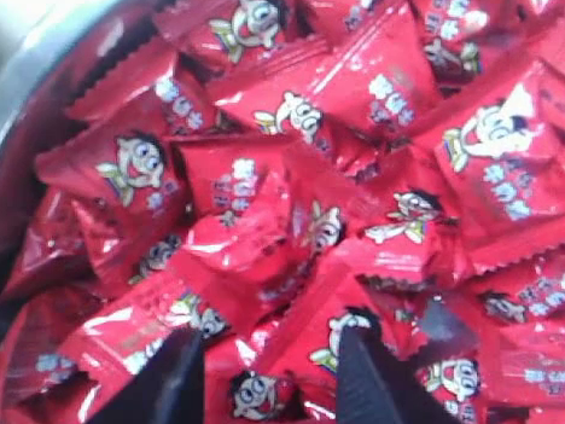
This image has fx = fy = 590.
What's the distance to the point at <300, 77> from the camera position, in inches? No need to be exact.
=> 5
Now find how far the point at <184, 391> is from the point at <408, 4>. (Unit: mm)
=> 98
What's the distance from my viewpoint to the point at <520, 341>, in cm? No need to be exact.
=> 14
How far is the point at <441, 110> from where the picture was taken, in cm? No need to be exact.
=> 13
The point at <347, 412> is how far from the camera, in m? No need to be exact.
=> 0.11
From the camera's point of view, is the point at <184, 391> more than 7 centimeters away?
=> yes
